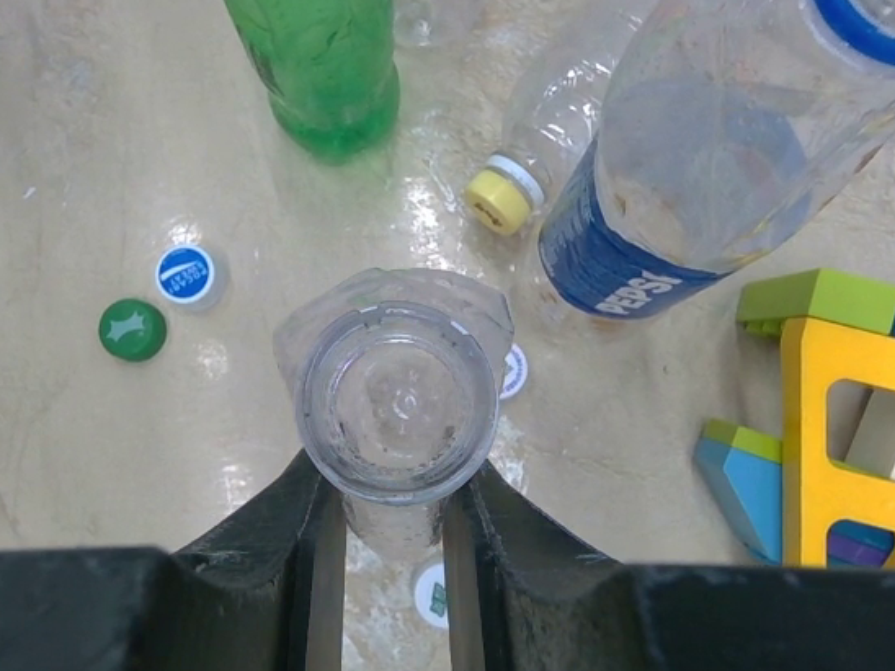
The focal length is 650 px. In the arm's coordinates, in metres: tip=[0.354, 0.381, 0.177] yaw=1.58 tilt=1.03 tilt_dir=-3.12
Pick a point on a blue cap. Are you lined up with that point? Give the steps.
Blue cap: pixel (835, 4)
Spot straight below the gripper: (397, 442)
Gap right in the image ≈ 0.069 m
Gap up in the image ≈ 0.065 m
Image right, in the arm's axes = (cos(yaw), sin(yaw)) = (cos(1.58), sin(1.58)) = (-0.009, 1.000)
Image up, in the arm's axes = (-sin(yaw), cos(yaw)) = (-1.000, -0.009)
Move = gap right × image right + gap up × image up = 0.069 × (-0.009, 1.000) + 0.065 × (-1.000, -0.009) = (-0.066, 0.068) m
Target = tip + move = (0.354, 0.381) + (-0.066, 0.068) = (0.288, 0.449) m
Distance to move = √((-0.066)² + 0.068²) = 0.095 m
Lined up (within 0.02 m)? 0.095 ≥ 0.02, so no
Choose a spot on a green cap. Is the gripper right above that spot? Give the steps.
Green cap: pixel (134, 330)
Spot straight below the gripper: (397, 442)
Gap right in the image ≈ -0.128 m
Gap up in the image ≈ 0.057 m
Image right, in the arm's axes = (cos(yaw), sin(yaw)) = (cos(1.58), sin(1.58)) = (-0.009, 1.000)
Image up, in the arm's axes = (-sin(yaw), cos(yaw)) = (-1.000, -0.009)
Move = gap right × image right + gap up × image up = -0.128 × (-0.009, 1.000) + 0.057 × (-1.000, -0.009) = (-0.056, -0.129) m
Target = tip + move = (0.354, 0.381) + (-0.056, -0.129) = (0.298, 0.252) m
Distance to move = √((-0.056)² + (-0.129)²) = 0.141 m
Lined up (within 0.02 m)? 0.141 ≥ 0.02, so no
